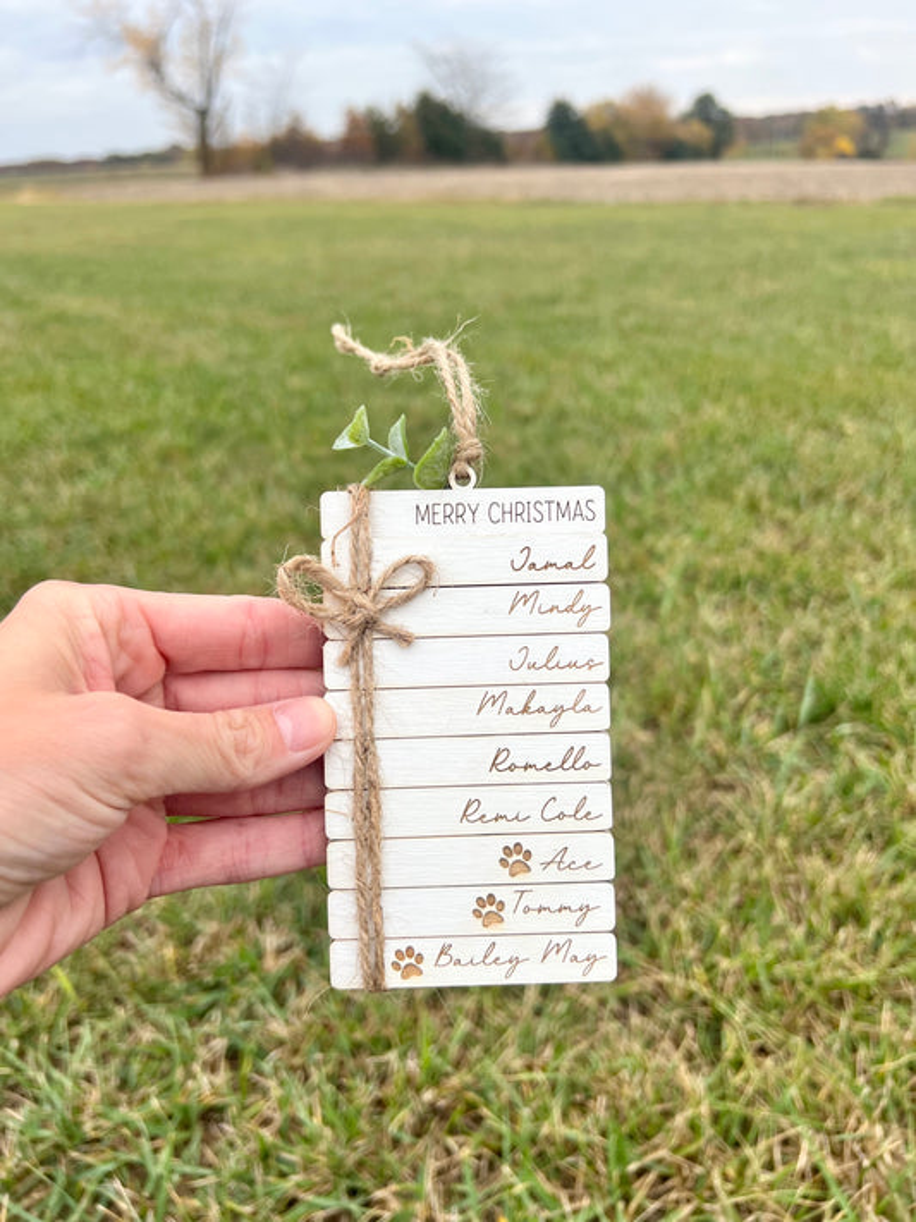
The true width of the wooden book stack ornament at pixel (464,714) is 70 mm.
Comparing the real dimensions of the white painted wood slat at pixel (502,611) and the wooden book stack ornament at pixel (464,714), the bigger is the wooden book stack ornament.
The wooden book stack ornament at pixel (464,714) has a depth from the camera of 363 mm.
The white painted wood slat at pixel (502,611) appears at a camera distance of 358 mm.
